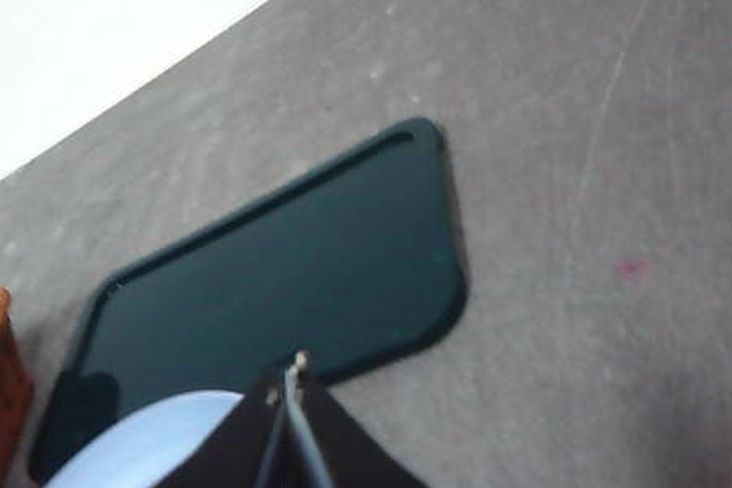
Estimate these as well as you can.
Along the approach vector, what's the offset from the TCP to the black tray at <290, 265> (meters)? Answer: Roughly 0.261 m
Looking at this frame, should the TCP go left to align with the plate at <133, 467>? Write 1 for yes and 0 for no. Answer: 1
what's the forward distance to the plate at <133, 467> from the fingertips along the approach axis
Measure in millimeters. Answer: Roughly 178 mm
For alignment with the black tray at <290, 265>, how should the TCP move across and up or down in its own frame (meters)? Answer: Right: 0.002 m, down: 0.081 m
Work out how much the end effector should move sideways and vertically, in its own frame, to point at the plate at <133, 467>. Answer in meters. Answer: Left: 0.071 m, down: 0.148 m
